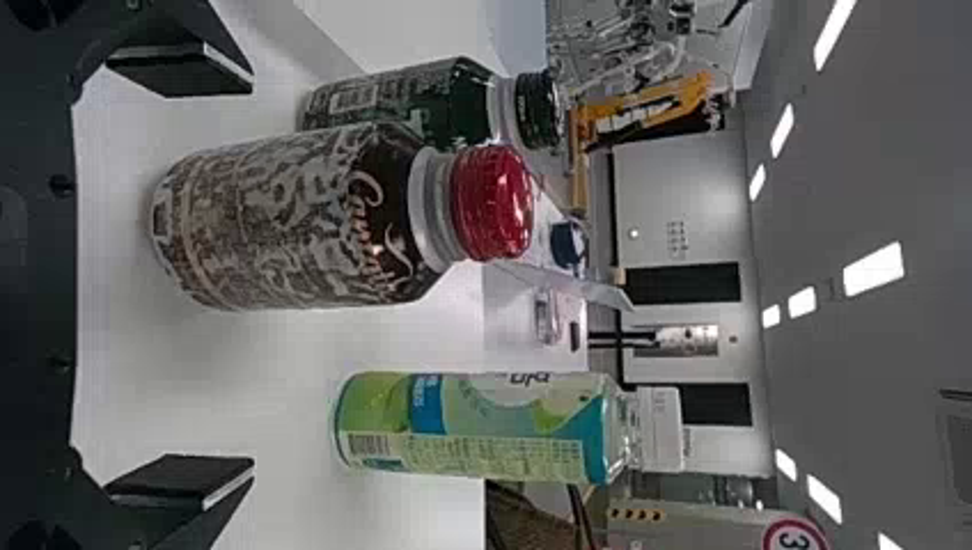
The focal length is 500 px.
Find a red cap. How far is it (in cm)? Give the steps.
Location: (491, 177)
Opposite edges: (492, 147), (492, 257)
Size in the image = 257 − 147 = 110 px
Physical size ≈ 3.6 cm
Depth = focal length × physical size ÷ size in the image = 500 × 3.6 ÷ 110 = 16.4 cm
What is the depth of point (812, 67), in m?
5.019
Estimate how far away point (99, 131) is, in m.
0.165
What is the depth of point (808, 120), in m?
5.180
